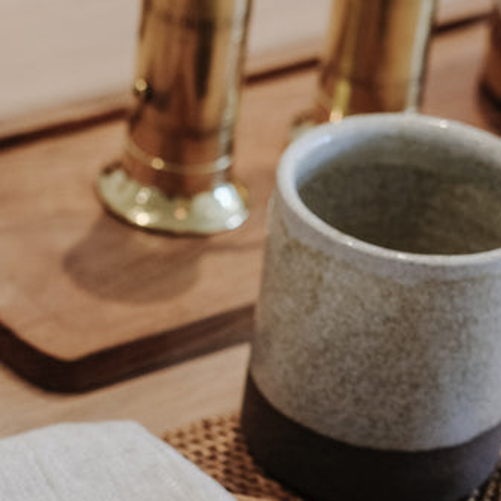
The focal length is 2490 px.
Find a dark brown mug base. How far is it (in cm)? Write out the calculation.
Pixel: (363, 466)
Edge pixels: (244, 440), (482, 483)
Size in the image = √((482 − 244)² + (483 − 440)²) = 242 px
True size ≈ 7.0 cm
Distance from the camera = focal length × true size / size in the image = 2490 × 7.0 / 242 = 72.0 cm
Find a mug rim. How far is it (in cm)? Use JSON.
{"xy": [417, 131], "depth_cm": 72.4}
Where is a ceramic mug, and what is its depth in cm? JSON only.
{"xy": [412, 309], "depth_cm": 68.3}
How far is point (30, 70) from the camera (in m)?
0.93
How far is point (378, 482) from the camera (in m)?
0.72
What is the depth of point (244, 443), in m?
0.76
